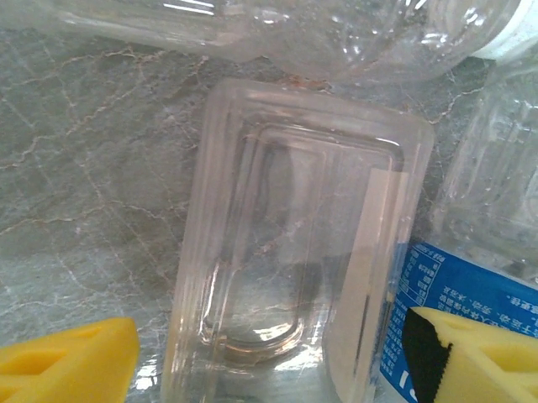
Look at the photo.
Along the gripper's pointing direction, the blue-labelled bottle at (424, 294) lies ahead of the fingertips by 1.1 inches.
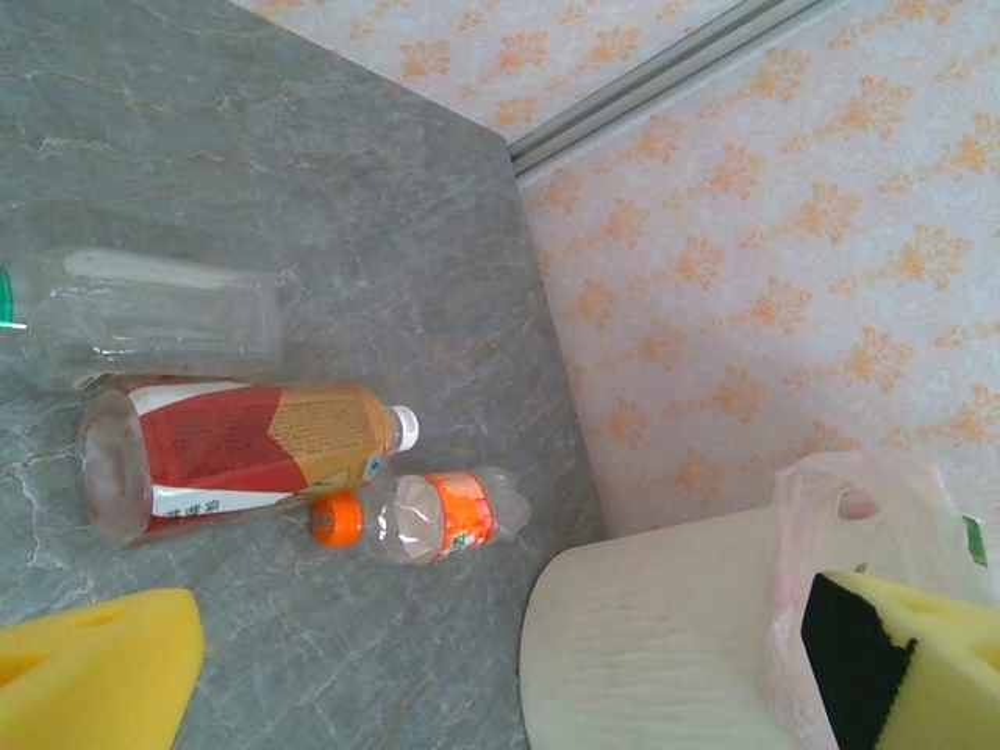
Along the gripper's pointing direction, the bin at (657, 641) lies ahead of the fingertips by 9.0 inches.
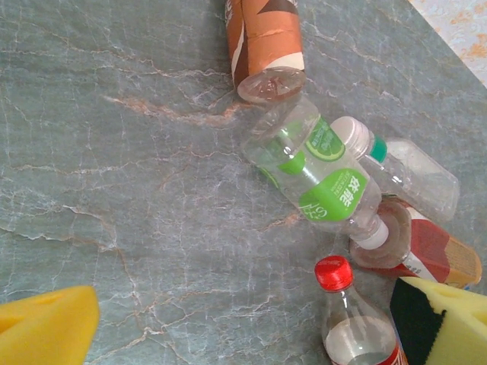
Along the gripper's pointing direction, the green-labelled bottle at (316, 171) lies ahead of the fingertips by 5.4 inches.
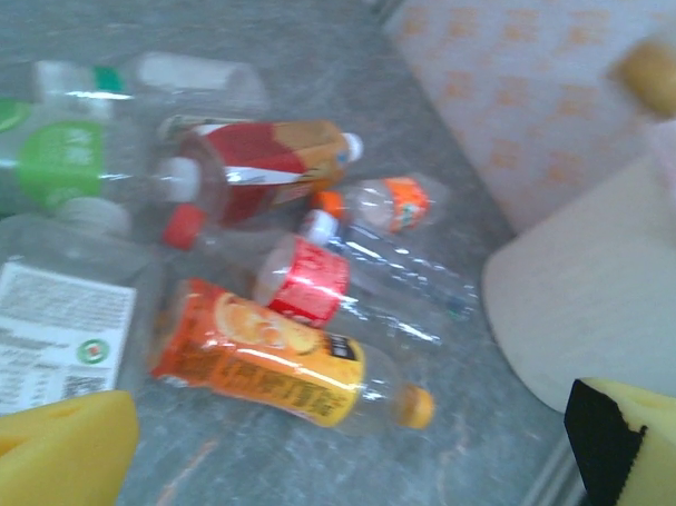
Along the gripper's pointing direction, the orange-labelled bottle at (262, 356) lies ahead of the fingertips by 5.1 inches.
